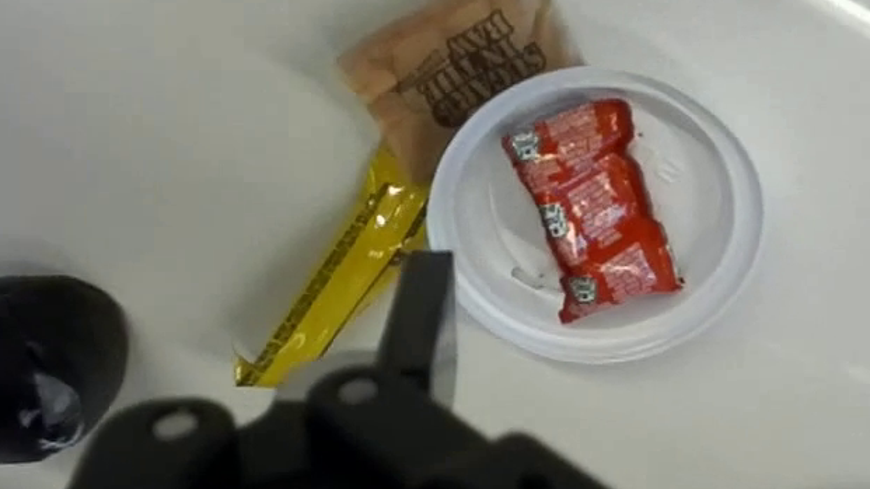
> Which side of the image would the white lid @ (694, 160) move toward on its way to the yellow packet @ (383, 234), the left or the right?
left
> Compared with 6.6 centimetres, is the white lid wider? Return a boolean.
true
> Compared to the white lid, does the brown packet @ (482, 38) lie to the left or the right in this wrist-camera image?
left
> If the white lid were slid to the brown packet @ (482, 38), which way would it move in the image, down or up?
up
